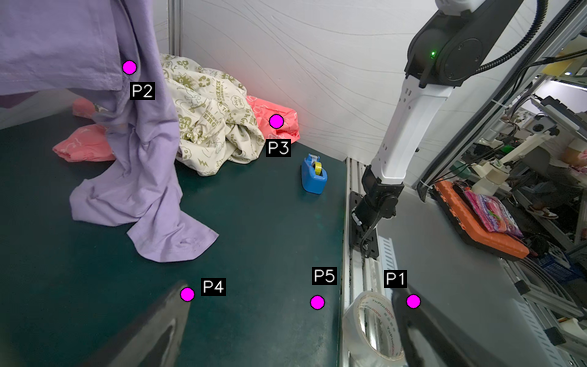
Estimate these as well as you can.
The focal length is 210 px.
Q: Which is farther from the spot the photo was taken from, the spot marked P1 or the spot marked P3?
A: I'd go with the spot marked P3.
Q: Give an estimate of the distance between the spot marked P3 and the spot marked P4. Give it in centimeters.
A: roughly 66.7 centimeters
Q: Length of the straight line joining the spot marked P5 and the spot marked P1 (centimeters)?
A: It's about 33.0 centimeters.
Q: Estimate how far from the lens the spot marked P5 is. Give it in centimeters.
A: Depth: 36.9 centimeters.
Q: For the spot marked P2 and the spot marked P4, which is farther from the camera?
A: I'd go with the spot marked P2.
